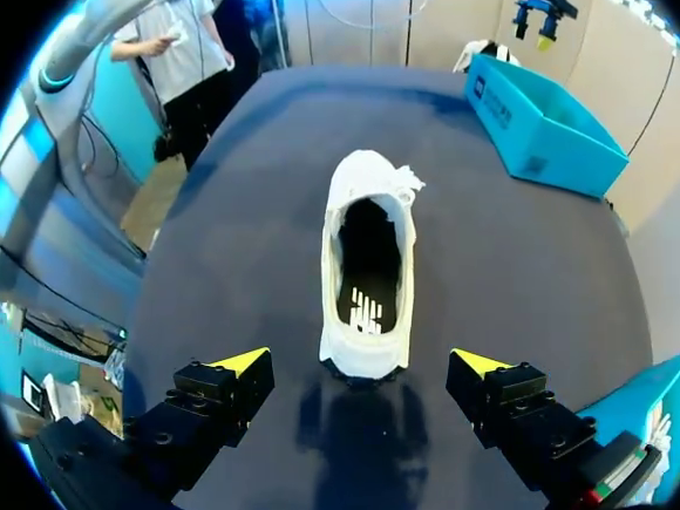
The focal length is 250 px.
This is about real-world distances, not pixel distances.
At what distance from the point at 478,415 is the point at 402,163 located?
0.385 metres

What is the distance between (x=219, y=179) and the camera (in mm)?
410

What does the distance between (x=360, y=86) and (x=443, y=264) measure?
0.547 meters

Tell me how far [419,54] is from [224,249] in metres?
1.979

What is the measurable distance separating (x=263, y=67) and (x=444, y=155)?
6.643 ft

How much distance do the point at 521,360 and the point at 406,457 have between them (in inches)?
6.89

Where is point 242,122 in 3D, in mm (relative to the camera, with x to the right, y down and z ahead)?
(-247, -326, 514)

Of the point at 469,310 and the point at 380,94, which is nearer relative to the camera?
the point at 469,310

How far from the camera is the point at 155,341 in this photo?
0.886 ft

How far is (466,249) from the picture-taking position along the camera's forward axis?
11.65 inches

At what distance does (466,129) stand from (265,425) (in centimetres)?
61.4

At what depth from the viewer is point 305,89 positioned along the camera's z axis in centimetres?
57.1

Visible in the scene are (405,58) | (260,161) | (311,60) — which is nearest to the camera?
(260,161)

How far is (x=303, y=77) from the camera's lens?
2.064 ft

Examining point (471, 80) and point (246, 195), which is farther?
point (471, 80)

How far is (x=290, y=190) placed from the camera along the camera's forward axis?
0.373m

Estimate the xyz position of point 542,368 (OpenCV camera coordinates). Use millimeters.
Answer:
(247, 140, 204)

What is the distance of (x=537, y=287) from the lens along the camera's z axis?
25.6 cm

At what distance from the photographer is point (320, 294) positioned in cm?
28.6

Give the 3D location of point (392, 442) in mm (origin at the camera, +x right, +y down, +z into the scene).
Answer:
(49, 193, 196)

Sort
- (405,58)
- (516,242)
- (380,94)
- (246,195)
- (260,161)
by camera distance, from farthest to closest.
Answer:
(405,58) → (380,94) → (260,161) → (246,195) → (516,242)

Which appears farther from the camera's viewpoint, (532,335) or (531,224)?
(531,224)

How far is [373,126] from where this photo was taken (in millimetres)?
445
